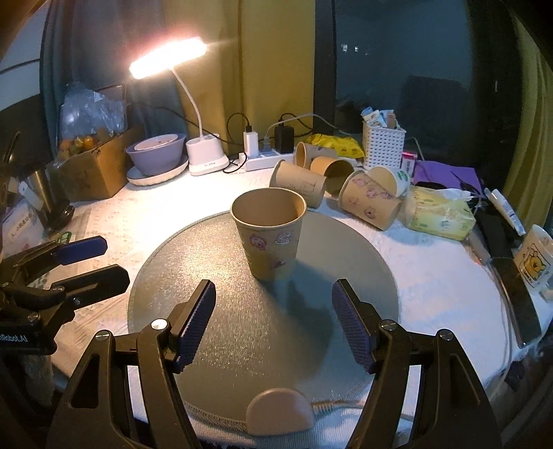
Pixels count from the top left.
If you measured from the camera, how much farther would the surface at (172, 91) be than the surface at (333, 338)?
10.1 in

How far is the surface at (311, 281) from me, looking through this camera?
9.1 in

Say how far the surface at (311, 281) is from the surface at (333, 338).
2.9 in

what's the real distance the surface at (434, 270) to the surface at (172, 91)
26.3 in

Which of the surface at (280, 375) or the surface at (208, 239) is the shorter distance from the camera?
the surface at (280, 375)

